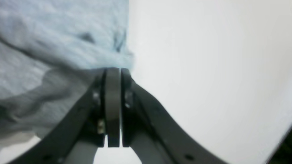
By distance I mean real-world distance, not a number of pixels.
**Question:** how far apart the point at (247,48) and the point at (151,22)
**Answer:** They're about 25.4 cm apart.

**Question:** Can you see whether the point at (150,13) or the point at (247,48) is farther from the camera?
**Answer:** the point at (247,48)

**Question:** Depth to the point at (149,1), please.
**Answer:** 24.6 cm, roughly.

